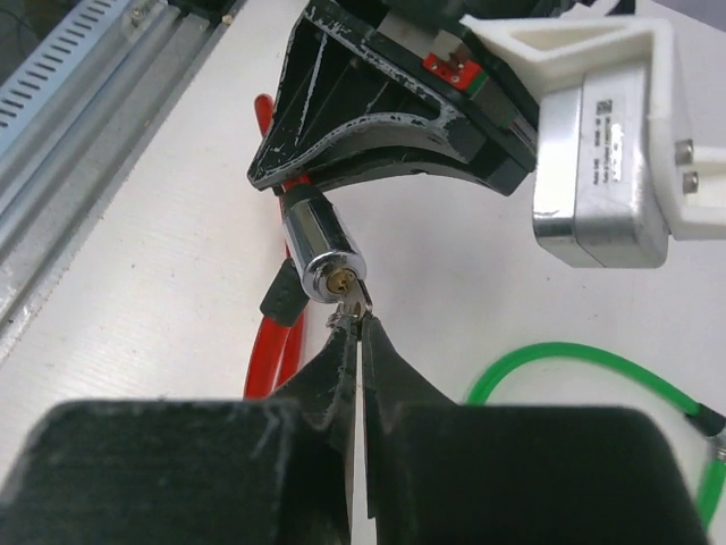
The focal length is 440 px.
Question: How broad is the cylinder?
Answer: The span of the cylinder from edge to edge is 0.023 m.

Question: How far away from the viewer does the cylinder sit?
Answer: The scene depth at the cylinder is 0.158 m.

